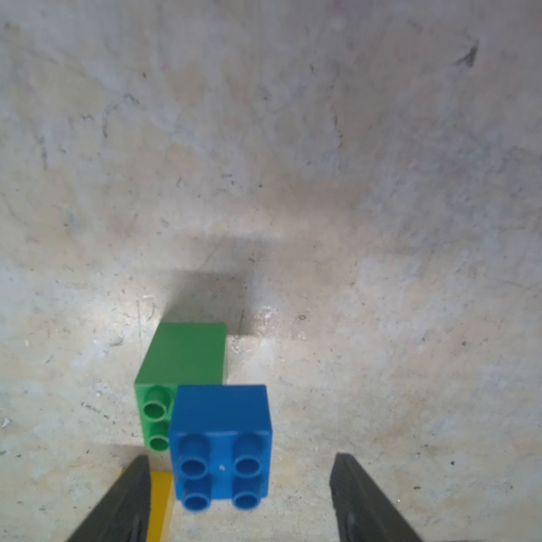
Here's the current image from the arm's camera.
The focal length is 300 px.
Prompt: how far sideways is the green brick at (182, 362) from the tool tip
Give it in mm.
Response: left by 26

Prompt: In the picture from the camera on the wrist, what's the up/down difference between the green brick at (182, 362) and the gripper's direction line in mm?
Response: up by 10

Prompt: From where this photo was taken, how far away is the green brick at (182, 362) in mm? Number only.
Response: 120

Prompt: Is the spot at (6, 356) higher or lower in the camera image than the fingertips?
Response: higher

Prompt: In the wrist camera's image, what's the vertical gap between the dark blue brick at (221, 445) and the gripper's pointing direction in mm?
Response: up by 4

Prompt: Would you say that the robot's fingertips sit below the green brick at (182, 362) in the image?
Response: yes

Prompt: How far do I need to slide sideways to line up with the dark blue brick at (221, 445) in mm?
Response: left by 9

